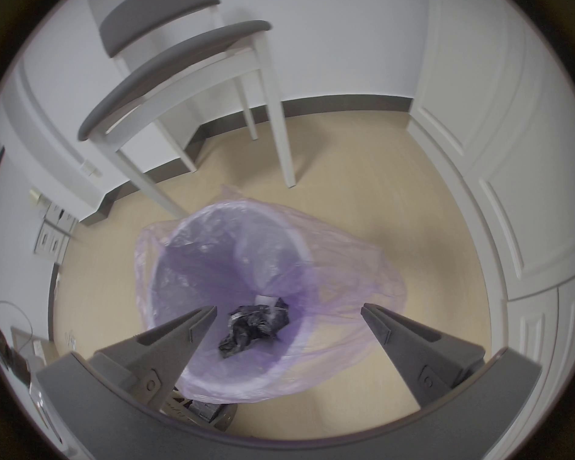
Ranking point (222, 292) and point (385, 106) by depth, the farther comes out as point (385, 106).
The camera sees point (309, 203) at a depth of 47 centimetres.
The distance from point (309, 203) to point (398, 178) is 33 centimetres.
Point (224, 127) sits 74 centimetres from the camera.
